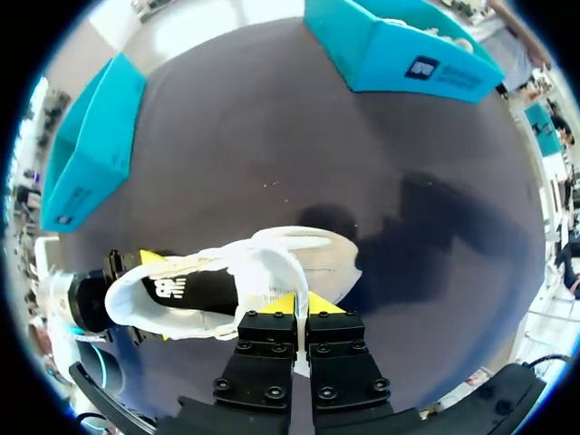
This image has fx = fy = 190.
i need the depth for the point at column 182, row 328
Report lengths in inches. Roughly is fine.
6 in
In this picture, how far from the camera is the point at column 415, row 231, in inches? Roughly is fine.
9 in
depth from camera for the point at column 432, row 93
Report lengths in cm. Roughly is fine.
24 cm
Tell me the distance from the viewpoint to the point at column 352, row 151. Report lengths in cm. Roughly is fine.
23 cm
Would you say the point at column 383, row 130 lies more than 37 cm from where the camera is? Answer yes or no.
no
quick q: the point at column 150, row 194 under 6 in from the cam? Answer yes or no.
no
